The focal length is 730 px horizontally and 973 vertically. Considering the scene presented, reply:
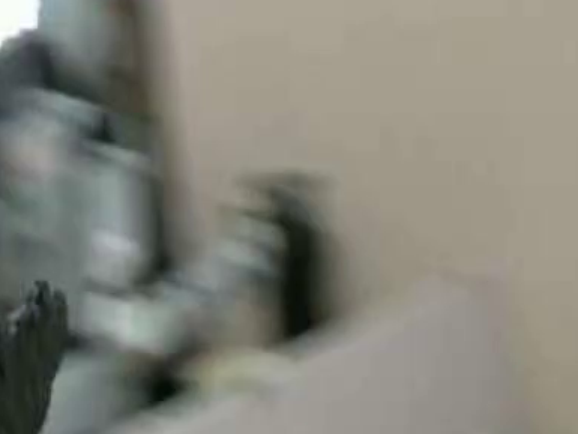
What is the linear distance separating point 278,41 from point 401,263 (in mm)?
599

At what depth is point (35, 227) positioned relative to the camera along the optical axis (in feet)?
5.069

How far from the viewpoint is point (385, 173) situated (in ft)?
6.348

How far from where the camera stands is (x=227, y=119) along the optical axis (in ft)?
7.517

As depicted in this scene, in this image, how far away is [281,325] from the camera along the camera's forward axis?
2.087 metres

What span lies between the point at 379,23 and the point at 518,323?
2.186 ft

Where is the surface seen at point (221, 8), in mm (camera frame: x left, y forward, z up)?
(198, 2250, 464)

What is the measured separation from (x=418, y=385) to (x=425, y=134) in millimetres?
531

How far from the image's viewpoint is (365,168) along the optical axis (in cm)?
197.1

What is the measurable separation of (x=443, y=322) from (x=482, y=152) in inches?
13.38

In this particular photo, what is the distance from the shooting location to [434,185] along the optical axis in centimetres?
184.5

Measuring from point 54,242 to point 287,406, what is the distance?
2.040 feet

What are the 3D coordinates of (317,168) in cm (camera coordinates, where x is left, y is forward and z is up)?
(-8.4, 208.0, 9.8)

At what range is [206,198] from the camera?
240.2 cm

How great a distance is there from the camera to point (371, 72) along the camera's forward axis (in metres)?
1.928

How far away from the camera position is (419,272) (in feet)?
6.218

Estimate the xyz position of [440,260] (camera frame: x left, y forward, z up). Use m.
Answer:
(-0.389, 1.851, -0.085)

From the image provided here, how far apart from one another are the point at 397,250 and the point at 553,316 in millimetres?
433
